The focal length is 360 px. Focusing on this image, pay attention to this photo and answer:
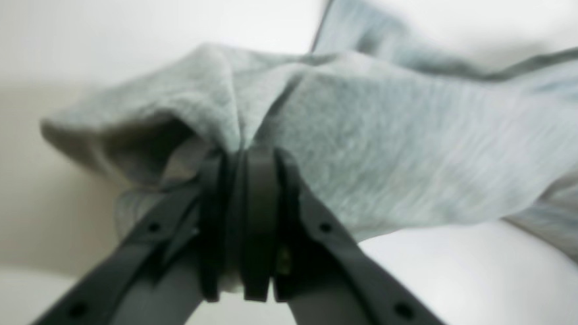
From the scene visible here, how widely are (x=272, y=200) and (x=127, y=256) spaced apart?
39 mm

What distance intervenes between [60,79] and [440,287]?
11.91 inches

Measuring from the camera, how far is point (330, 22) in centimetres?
30.6

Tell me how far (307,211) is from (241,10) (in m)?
0.243

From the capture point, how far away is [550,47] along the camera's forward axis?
1.204ft

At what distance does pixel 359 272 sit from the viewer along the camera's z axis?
0.234 feet

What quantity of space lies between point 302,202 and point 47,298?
0.186 meters

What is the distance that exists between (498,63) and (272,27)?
20.3cm

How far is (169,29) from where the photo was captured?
27.0cm

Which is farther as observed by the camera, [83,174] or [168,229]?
[83,174]

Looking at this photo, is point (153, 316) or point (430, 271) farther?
point (430, 271)

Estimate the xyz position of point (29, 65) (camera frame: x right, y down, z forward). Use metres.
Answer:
(-0.179, -0.068, 0.232)

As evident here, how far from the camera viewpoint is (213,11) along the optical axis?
11.20 inches

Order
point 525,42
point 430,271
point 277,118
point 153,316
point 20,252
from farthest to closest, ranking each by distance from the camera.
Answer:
1. point 525,42
2. point 430,271
3. point 20,252
4. point 277,118
5. point 153,316

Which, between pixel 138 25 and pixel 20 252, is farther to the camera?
pixel 138 25

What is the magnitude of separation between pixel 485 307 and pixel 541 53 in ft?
0.789

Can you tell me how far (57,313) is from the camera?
0.055 meters

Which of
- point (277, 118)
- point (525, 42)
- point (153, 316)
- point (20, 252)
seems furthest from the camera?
point (525, 42)

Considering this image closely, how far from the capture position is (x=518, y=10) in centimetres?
37.3

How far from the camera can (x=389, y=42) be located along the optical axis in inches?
12.18

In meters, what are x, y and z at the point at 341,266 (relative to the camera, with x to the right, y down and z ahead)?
(0.011, 0.021, 0.073)

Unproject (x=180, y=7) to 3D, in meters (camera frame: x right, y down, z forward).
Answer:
(-0.084, -0.119, 0.278)

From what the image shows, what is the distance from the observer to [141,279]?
6.6cm
